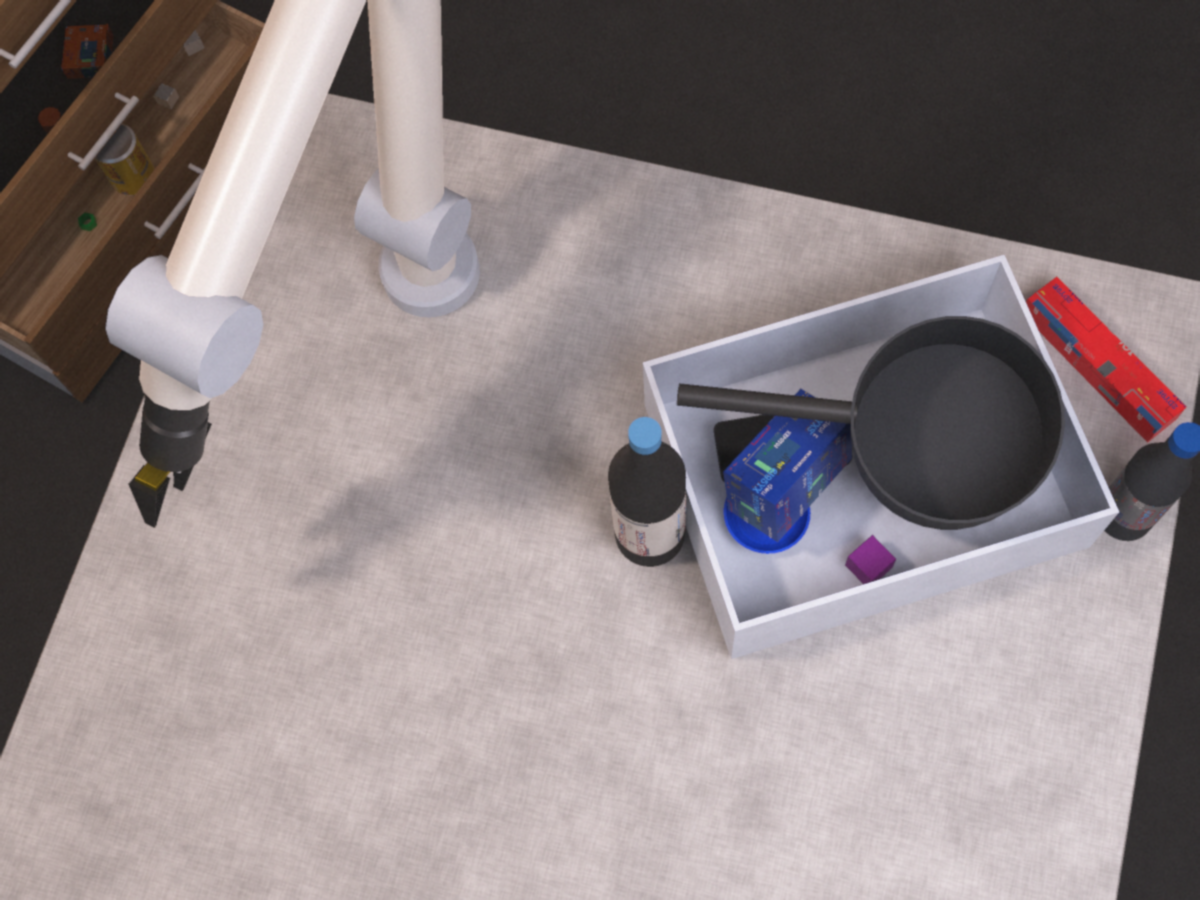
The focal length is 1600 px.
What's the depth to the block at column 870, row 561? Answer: Roughly 1.66m.
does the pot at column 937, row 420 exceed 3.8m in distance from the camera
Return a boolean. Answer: False
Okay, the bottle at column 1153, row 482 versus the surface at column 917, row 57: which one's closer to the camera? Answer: The bottle at column 1153, row 482.
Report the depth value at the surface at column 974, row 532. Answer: Roughly 1.71m.
